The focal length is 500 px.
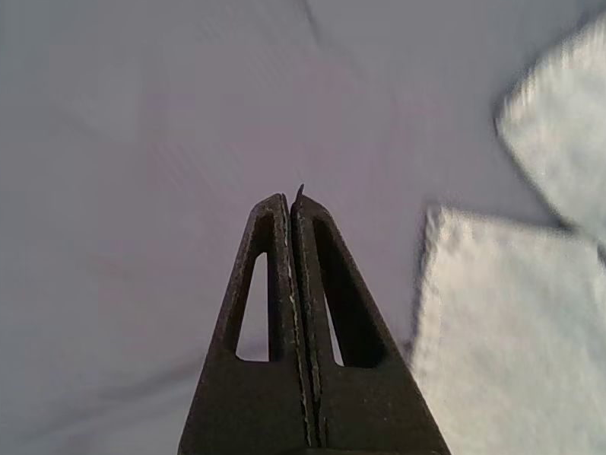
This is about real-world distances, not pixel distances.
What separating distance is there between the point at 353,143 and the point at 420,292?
12.9 centimetres

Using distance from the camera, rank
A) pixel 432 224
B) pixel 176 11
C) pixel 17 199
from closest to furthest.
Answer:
pixel 17 199 < pixel 176 11 < pixel 432 224

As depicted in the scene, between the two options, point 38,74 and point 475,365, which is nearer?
point 38,74

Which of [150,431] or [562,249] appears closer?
[150,431]

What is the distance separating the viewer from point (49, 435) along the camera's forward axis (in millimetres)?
295

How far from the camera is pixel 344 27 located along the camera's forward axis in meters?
0.401

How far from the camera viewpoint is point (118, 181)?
1.055 ft

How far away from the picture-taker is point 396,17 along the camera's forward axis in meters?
0.422

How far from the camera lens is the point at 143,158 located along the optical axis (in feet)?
1.078

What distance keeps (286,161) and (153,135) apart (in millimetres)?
98

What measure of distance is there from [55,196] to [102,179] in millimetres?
32

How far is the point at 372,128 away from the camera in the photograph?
40.2 centimetres

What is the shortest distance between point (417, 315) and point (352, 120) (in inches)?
6.35

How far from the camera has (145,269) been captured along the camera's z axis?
0.324 meters

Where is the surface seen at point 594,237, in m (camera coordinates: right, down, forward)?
(0.255, 0.009, 0.469)

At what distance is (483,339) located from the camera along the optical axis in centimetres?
42.6

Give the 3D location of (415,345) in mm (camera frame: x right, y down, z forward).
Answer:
(86, 92, 399)

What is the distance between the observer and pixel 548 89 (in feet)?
1.555

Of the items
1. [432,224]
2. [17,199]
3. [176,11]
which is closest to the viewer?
[17,199]

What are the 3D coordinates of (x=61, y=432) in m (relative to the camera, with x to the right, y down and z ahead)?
(-0.153, 0.130, 0.298)

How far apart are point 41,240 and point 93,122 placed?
0.085 m

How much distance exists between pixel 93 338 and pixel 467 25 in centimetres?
40.1

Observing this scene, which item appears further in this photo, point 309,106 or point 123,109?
point 309,106
